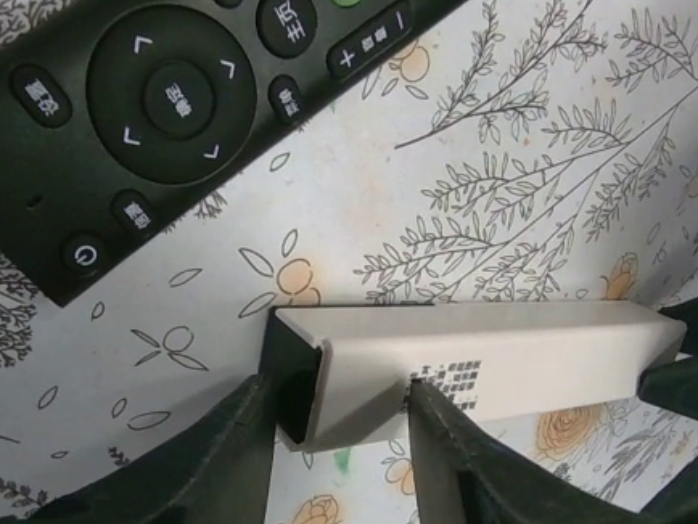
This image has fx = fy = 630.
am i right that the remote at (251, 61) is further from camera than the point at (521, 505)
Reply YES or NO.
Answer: YES
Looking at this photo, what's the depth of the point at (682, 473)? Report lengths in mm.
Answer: 328 mm
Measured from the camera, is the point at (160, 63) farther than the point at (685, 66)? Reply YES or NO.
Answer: NO
